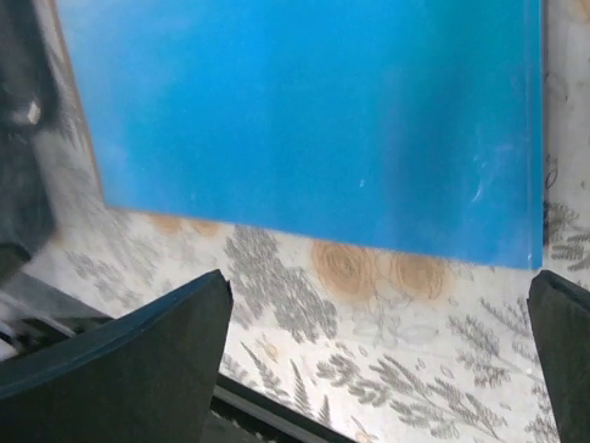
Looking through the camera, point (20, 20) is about 38 centimeters away.
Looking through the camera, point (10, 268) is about 32 centimeters away.
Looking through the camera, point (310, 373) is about 30 centimeters away.
